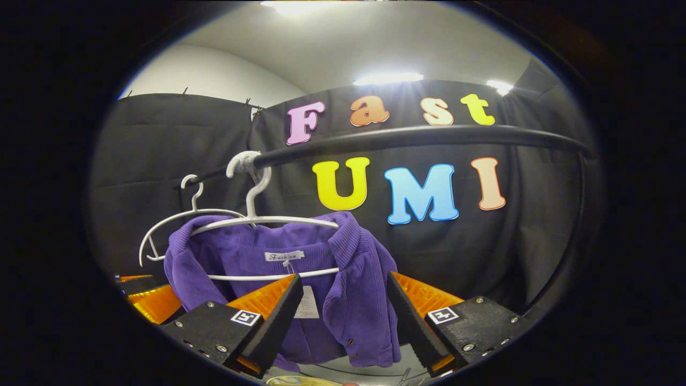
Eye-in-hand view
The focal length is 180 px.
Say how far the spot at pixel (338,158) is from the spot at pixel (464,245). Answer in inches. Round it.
Around 37 in, point to point.
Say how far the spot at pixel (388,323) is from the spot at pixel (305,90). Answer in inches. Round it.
Around 156 in, point to point.
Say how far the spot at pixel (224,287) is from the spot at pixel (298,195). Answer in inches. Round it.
Around 36 in, point to point.
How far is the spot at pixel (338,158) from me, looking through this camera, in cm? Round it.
It's 101 cm away.
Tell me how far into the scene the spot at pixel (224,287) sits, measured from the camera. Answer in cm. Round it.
Maybe 18 cm.
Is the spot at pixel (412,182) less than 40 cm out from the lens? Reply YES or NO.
NO
